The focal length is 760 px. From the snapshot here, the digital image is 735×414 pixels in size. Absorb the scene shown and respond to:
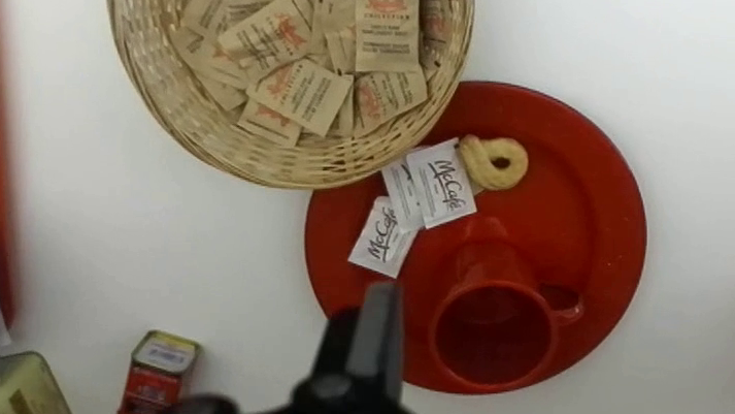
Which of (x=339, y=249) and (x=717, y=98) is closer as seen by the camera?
(x=717, y=98)

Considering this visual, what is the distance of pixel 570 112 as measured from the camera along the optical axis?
54.8 cm

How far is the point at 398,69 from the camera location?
507 mm

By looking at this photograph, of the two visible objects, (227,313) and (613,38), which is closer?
(613,38)

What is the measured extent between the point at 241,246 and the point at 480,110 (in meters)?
0.220

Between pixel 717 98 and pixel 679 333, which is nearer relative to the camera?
pixel 717 98

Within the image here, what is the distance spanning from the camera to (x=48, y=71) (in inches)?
23.29

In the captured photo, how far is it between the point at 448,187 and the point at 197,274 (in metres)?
0.219

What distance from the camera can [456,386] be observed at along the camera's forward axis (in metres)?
0.624

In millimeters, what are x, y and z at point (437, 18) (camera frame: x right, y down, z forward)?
(46, -122, 490)

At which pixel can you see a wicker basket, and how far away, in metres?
(138, 78), 0.497 metres

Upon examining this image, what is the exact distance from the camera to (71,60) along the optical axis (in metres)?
0.587

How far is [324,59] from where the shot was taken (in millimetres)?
514

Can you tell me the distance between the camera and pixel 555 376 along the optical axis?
63.0 cm

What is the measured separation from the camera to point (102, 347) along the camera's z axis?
2.209 ft

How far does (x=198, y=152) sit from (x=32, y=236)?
8.52 inches

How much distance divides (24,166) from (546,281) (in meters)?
0.417

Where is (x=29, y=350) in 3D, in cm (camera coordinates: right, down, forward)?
(-28.5, 12.3, 68.2)
